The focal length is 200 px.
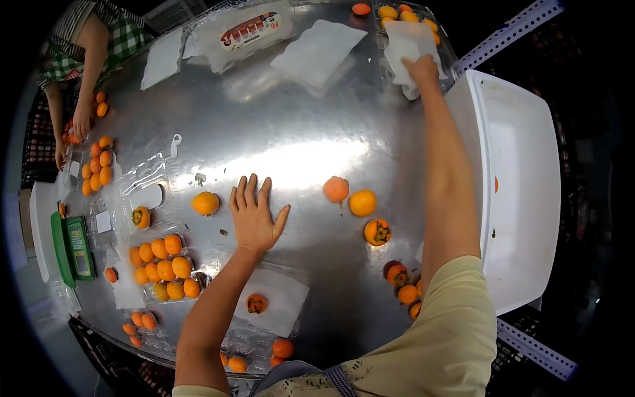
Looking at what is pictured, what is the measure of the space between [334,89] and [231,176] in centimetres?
29.1

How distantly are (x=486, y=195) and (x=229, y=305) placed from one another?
446mm

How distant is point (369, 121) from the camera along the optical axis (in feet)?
1.346

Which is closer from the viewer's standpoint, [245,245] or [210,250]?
[245,245]

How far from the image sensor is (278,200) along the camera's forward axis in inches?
16.02

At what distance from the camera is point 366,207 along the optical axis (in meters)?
0.376

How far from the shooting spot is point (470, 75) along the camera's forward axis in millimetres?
234

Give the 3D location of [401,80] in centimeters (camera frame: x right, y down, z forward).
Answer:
(19.6, -26.3, 37.6)

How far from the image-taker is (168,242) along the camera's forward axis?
0.357 m

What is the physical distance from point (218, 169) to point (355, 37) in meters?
0.428

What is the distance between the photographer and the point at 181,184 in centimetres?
39.7

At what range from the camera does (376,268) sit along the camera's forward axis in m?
0.414

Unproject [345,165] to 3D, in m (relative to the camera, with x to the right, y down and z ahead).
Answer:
(0.063, -0.064, 0.408)

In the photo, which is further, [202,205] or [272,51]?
[272,51]

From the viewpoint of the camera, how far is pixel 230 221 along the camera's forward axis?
39.8 centimetres

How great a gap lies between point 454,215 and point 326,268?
279mm

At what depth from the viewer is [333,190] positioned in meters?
0.373

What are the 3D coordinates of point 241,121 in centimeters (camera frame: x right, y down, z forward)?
(-15.9, -16.4, 40.1)

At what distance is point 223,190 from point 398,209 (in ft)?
1.225

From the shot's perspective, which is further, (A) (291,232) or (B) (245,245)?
(A) (291,232)

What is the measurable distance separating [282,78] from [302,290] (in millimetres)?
457
